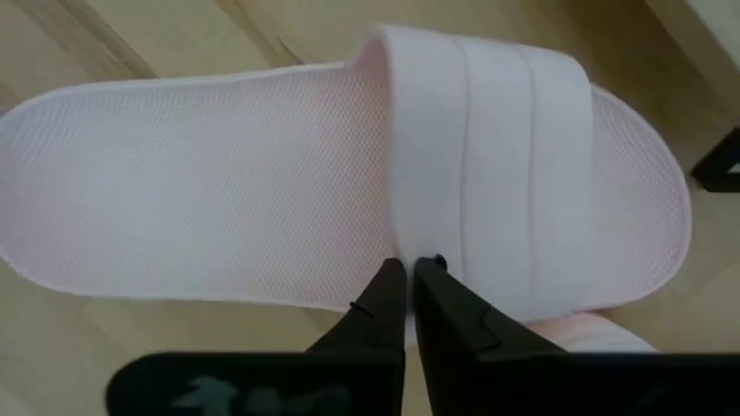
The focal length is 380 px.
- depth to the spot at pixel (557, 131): 4.7 inches.
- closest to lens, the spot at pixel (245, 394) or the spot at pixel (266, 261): The spot at pixel (245, 394).
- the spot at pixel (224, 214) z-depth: 5.3 inches.
